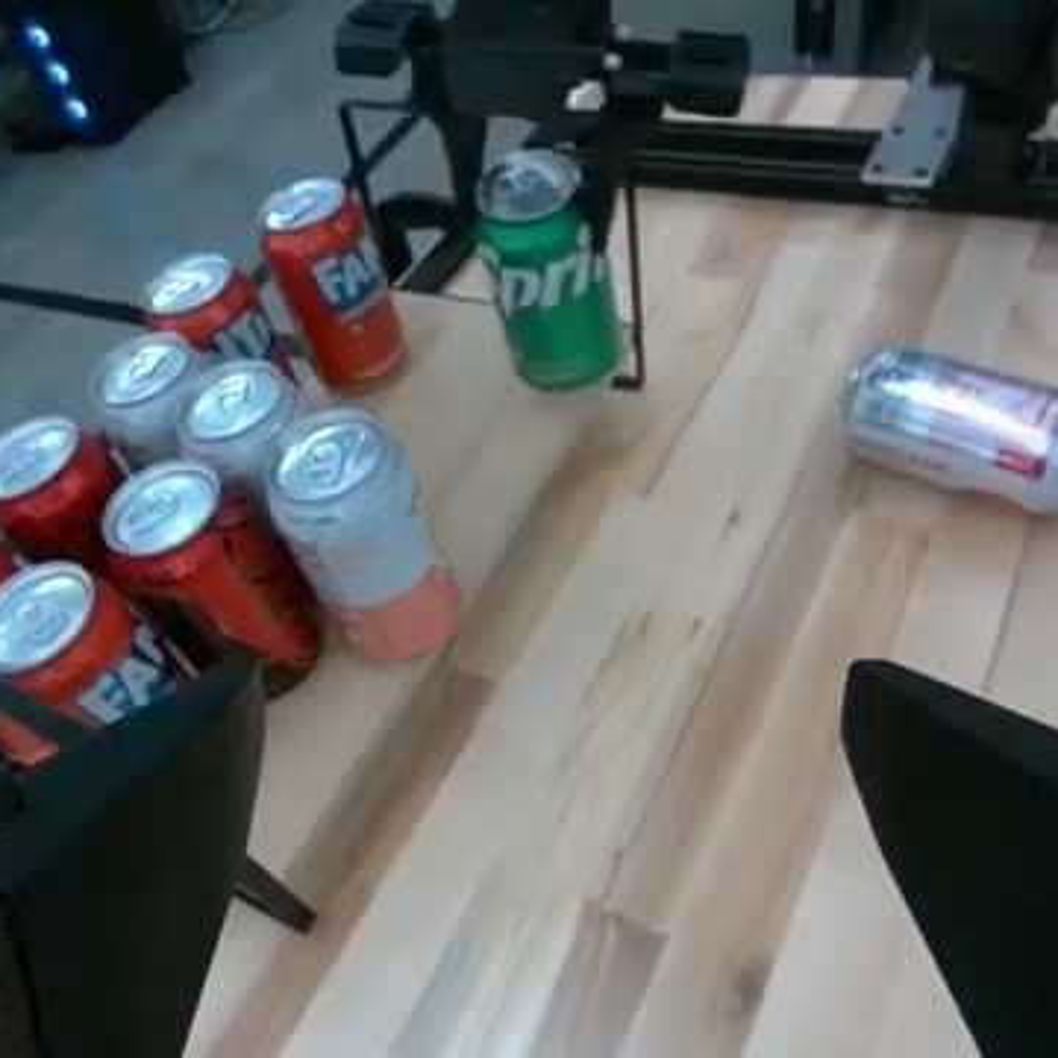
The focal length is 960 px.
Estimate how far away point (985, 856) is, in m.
0.082
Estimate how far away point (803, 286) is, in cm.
66.8
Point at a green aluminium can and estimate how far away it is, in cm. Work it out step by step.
Pixel: (553, 292)
Edge pixels: (513, 155), (581, 386)
Size in the image = √((581 − 513)² + (386 − 155)²) = 241 px
True size ≈ 13.0 cm
Depth = focal length × true size ÷ size in the image = 960 × 13.0 ÷ 241 = 51.8 cm
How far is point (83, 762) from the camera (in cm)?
7.8
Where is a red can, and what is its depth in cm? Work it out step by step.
Pixel: (318, 248)
Edge pixels: (291, 185), (379, 384)
Size in the image = √((379 − 291)² + (384 − 185)²) = 218 px
True size ≈ 13.1 cm
Depth = focal length × true size ÷ size in the image = 960 × 13.1 ÷ 218 = 57.7 cm
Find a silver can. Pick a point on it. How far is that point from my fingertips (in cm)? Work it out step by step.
Where the fingertips would meet: at (557, 701), depth ≈ 11.0 cm
Silver can: at (959, 424), depth ≈ 49.1 cm
Ahead = object depth − fingertip depth = 49.1 − 11.0 = 38.1 cm
Right of the fingertips ≈ 24.4 cm
Down from the fingertips ≈ -7.6 cm
Straight-line distance = √(ahead² + right² + down²) = √(38.1² + 24.4² + (-7.6)²) = 45.9 cm
